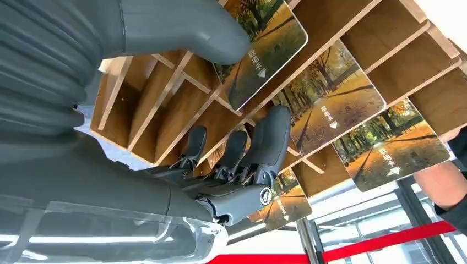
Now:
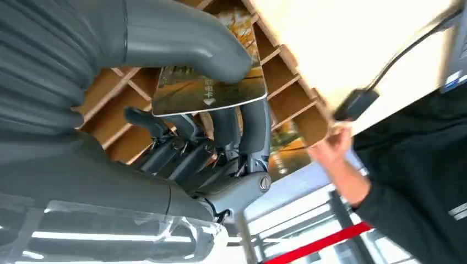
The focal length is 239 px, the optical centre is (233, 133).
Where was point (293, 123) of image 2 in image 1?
[409, 102]
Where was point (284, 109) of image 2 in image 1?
[402, 81]
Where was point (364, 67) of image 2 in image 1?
out of view
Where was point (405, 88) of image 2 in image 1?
out of view
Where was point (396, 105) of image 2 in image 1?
out of view
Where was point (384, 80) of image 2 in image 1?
out of view
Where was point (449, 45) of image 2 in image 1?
out of view
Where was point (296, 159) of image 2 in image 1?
[415, 154]
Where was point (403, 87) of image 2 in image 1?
out of view
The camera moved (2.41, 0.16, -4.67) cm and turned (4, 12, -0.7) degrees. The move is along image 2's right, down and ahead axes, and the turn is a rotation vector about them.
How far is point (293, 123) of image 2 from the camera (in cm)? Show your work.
In image 1: (409, 102)
Lens distortion: small
With the camera's turn undone = (409, 102) rotated by (-4, -12, 0.7) degrees = (341, 123)
Parallax in x = 341 - 293 = 48 px
Pixels from centre = 341 - 233 = 108 px
Depth = (focal length × move right - pixels from centre × move ahead) / parallax = (239 × 2.41 - 108 × (-4.67)) / 48 = (575.99 - (-504.36)) / 48 = 1080.35 / 48 = 22.5 cm
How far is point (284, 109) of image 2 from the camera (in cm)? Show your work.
In image 1: (402, 81)
Lens distortion: small
With the camera's turn undone = (402, 81) rotated by (-4, -12, 0.7) degrees = (335, 105)
Parallax in x = 335 - 284 = 51 px
Pixels from centre = 335 - 233 = 102 px
Depth = (focal length × move right - pixels from centre × move ahead) / parallax = (239 × 2.41 - 102 × (-4.67)) / 51 = (575.99 - (-476.34)) / 51 = 1052.33 / 51 = 20.6 cm
